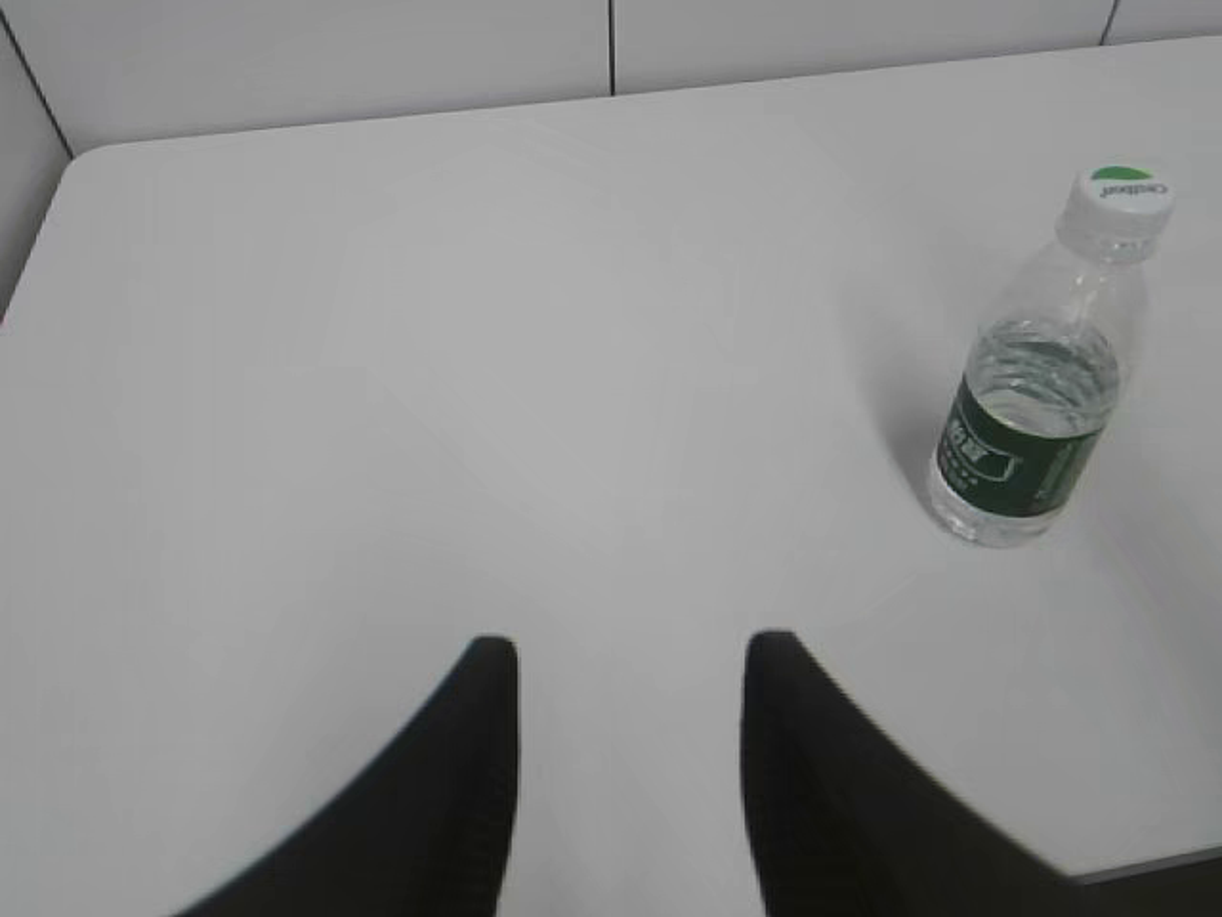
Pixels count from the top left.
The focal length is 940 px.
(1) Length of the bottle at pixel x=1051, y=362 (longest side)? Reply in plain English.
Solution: A ruler laid along the bottle at pixel x=1051, y=362 would read about 17.5cm.
